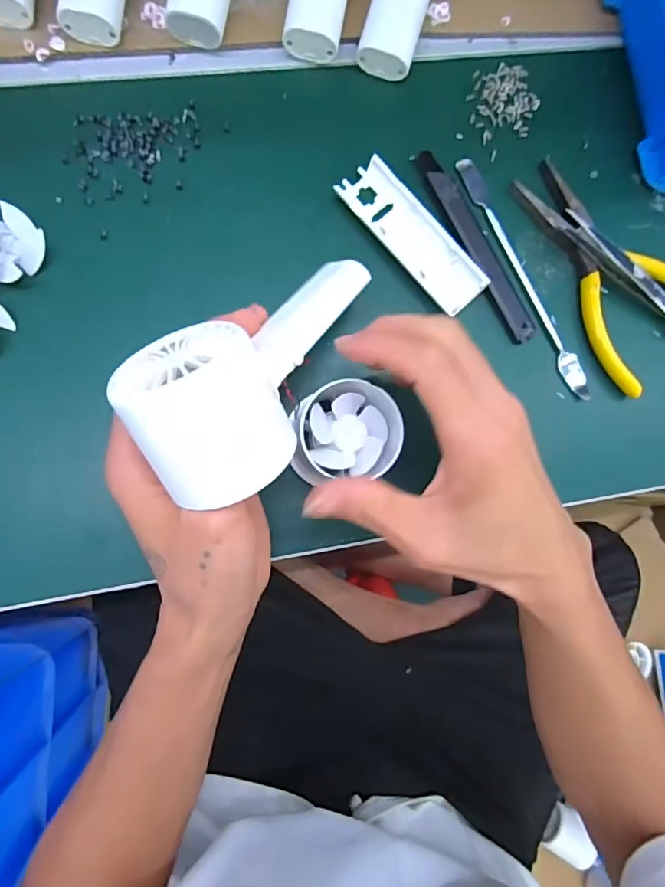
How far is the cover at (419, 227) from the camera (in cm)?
30.4
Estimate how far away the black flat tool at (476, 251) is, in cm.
31.2
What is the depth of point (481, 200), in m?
0.312
